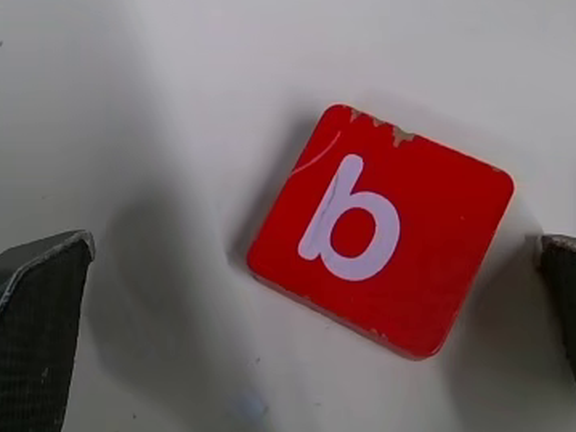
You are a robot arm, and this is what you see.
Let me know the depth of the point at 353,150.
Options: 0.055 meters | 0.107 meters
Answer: 0.107 meters
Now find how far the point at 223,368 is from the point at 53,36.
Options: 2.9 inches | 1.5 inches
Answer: 2.9 inches
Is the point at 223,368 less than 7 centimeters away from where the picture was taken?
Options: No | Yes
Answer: No
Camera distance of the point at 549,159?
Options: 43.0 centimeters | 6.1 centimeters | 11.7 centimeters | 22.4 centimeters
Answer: 11.7 centimeters
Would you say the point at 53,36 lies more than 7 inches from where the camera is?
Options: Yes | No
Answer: No
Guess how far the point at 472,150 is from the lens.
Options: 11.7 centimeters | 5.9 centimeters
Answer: 11.7 centimeters
